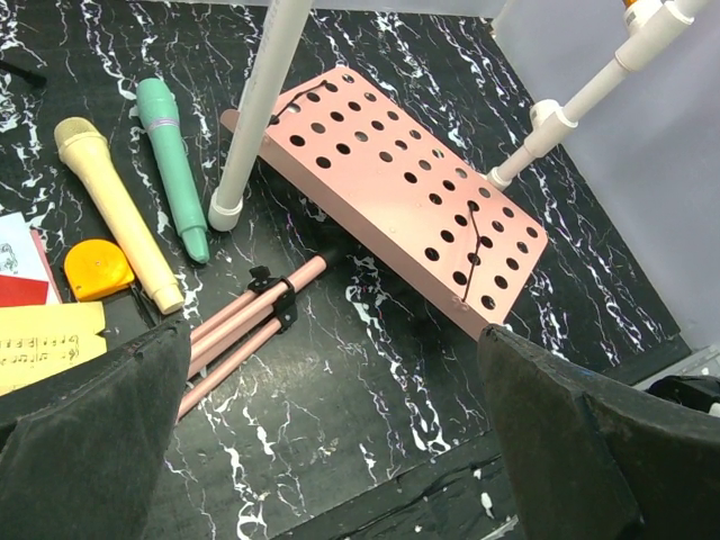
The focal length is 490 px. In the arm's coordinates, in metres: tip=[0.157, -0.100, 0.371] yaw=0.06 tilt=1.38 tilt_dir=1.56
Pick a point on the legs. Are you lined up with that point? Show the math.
Legs: pixel (243, 327)
Spot straight below the gripper: (196, 467)
Gap right in the picture ≈ 0.027 m
Gap up in the picture ≈ 0.131 m
Picture right, in the arm's axes = (cos(yaw), sin(yaw)) = (cos(0.06), sin(0.06)) = (0.998, 0.060)
Picture up, in the arm's axes = (-sin(yaw), cos(yaw)) = (-0.060, 0.998)
Move = gap right × picture right + gap up × picture up = 0.027 × (0.998, 0.060) + 0.131 × (-0.060, 0.998) = (0.019, 0.132) m
New position = tip + move = (0.157, -0.100) + (0.019, 0.132) = (0.176, 0.032) m
Distance to move = √(0.019² + 0.132²) = 0.133 m
Lined up (within 0.02 m)? 0.133 ≥ 0.02, so no
